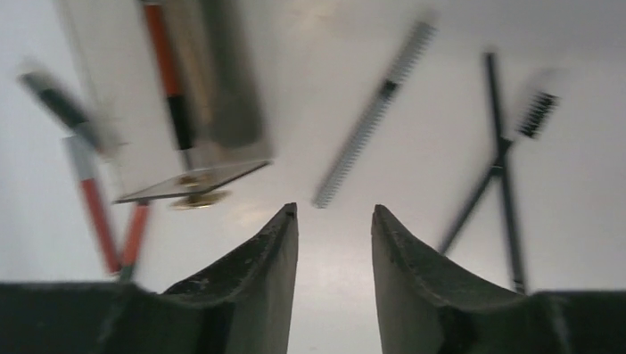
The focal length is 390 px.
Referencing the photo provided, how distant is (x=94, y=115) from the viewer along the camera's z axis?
341 mm

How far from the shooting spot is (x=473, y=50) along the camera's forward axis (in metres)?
0.196

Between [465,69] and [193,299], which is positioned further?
[465,69]

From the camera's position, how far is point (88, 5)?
0.312 meters

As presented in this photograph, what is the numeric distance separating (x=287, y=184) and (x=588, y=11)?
19.7 centimetres

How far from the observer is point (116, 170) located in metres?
0.347

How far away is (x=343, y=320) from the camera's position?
0.910ft

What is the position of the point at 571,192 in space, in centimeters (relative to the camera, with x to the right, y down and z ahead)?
(13.5, 0.8, 19.2)

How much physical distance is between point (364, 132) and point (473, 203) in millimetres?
76

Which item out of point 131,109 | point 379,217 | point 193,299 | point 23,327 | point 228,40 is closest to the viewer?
point 23,327

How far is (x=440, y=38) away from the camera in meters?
0.202

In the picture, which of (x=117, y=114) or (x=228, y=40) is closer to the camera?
(x=228, y=40)

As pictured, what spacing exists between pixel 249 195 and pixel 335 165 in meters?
0.075

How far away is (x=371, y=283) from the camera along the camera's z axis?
260 mm

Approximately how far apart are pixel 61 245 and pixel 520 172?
433 millimetres

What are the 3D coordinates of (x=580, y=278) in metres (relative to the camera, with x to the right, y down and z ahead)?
(0.146, 0.056, 0.200)

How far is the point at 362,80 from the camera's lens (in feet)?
0.746

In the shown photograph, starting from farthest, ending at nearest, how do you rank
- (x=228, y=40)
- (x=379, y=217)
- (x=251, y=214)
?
1. (x=251, y=214)
2. (x=228, y=40)
3. (x=379, y=217)

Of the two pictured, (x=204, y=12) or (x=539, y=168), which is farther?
(x=204, y=12)

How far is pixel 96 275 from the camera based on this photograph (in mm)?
398

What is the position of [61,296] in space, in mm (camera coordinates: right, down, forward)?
(-22, 10, 35)

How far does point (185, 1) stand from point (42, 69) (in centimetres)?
18.1

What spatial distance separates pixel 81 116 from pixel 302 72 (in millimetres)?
217
